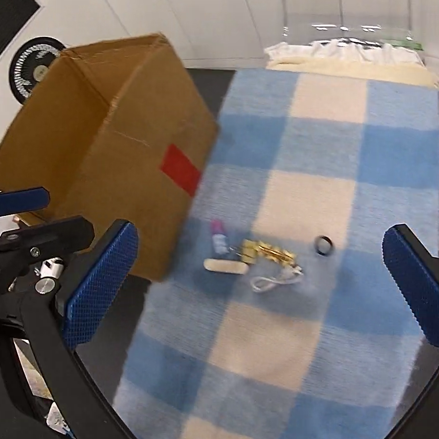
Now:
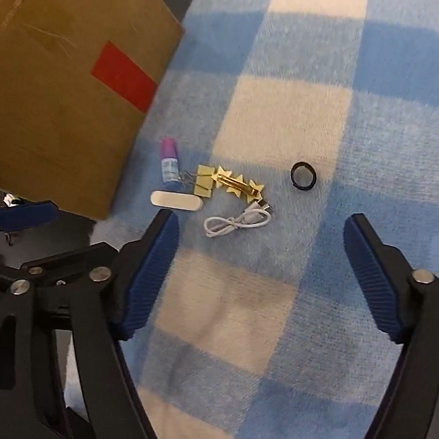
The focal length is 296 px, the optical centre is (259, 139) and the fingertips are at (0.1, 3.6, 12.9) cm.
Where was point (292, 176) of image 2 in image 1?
[316, 246]
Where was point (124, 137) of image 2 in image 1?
[178, 217]
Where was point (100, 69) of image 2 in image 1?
[165, 164]
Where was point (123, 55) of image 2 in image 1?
[181, 153]
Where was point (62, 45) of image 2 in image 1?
[140, 146]
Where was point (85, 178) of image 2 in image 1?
[151, 250]
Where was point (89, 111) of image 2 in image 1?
[157, 198]
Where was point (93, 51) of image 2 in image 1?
[161, 151]
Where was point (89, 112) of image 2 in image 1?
[157, 199]
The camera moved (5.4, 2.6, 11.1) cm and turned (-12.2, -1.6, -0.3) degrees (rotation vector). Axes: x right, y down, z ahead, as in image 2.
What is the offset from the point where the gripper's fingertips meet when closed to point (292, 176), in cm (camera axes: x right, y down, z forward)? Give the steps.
In image 1: (316, 246)
Lens distortion: too large to triangulate
Estimated depth: about 28.0 cm
Right of the camera = (x - centre x) * depth / focal length = (292 - 259) * 28.0 / 296 = 3.1 cm
Down from the camera = (y - centre y) * depth / focal length = (176 - 139) * 28.0 / 296 = 3.5 cm
From the fingertips = (right, down, depth) - fingertips = (3.1, 3.5, 28.0) - (0.1, 3.6, 12.9) = (3.0, -0.1, 15.1) cm
Between the fingers? no
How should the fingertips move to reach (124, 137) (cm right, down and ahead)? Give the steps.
In image 1: (178, 217)
Lens distortion: too large to triangulate
Estimated depth: about 33.2 cm
Right of the camera: about -16.3 cm
Down from the camera: about -0.3 cm
From the fingertips = (right, down, depth) - fingertips = (-16.3, -0.3, 33.2) - (0.1, 3.6, 12.9) = (-16.4, -3.9, 20.3) cm
Between the fingers? no
